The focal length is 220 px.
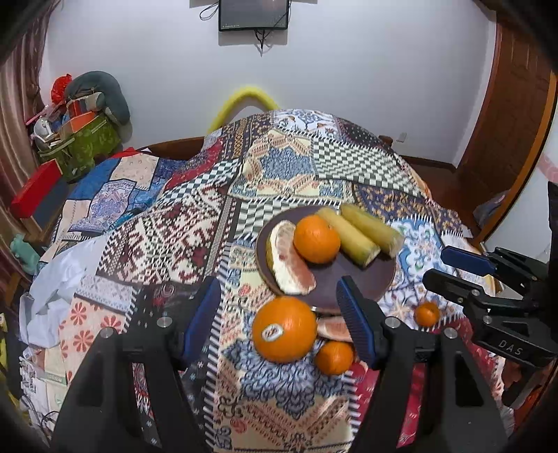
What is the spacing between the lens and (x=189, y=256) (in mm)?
263

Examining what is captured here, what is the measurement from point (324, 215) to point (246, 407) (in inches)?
10.61

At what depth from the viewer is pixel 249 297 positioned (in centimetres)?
24.0

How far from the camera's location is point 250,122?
607mm

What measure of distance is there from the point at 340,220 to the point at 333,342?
0.172 meters

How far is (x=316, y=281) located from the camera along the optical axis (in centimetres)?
26.1

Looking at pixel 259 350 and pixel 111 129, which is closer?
pixel 259 350

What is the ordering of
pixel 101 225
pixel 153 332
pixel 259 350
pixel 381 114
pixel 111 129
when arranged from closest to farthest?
pixel 153 332 → pixel 259 350 → pixel 101 225 → pixel 111 129 → pixel 381 114

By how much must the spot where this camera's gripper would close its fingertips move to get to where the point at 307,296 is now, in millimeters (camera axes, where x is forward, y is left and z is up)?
(107, -32, -47)

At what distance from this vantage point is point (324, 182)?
414 millimetres

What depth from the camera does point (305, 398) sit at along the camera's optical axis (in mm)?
156

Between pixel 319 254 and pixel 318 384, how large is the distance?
154 millimetres

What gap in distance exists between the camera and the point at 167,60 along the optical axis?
0.905 metres

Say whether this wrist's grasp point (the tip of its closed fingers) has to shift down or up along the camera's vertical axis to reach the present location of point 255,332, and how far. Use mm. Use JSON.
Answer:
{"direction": "down", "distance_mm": 63}

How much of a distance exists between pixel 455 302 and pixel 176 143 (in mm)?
964

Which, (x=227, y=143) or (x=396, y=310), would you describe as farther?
(x=227, y=143)

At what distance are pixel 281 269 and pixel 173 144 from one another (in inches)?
31.69

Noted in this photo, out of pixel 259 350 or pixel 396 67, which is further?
pixel 396 67

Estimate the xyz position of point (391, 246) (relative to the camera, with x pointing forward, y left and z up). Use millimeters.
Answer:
(255, -147, -29)

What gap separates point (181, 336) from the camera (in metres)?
0.066

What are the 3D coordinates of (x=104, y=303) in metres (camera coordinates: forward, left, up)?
(0.219, 0.256, -0.115)

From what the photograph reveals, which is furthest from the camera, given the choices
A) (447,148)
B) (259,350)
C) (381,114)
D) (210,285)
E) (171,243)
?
(447,148)

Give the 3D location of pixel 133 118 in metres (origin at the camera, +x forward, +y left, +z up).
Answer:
(1.132, 1.051, 0.763)

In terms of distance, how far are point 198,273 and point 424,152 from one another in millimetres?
2188

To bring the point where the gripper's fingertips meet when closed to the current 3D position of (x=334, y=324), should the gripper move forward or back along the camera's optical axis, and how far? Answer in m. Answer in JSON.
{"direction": "forward", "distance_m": 0.074}

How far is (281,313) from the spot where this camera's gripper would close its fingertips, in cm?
6.4

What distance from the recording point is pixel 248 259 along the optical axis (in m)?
0.281
